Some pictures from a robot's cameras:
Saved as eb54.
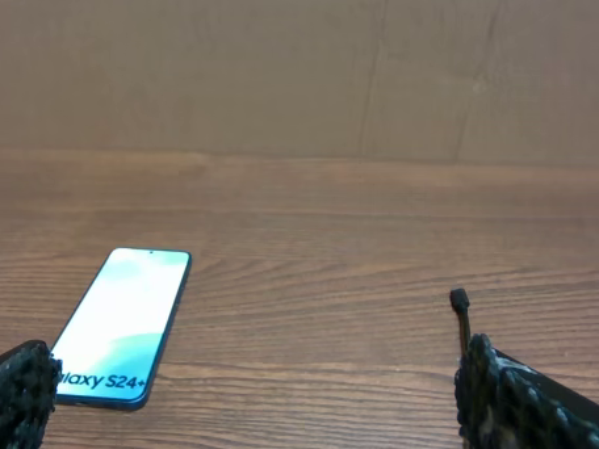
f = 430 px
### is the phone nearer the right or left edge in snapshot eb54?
left

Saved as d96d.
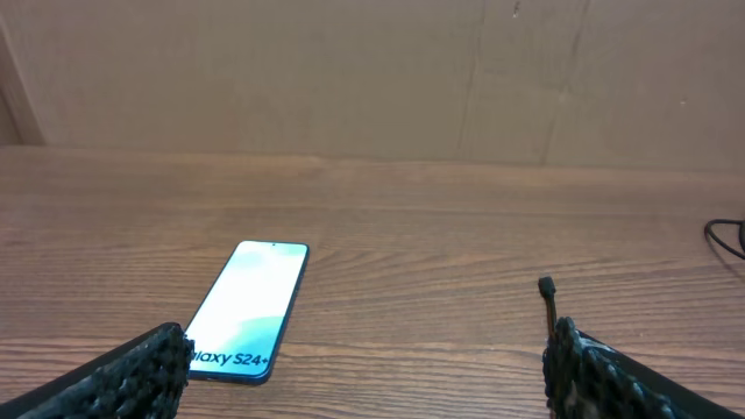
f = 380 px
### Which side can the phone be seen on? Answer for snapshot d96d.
left

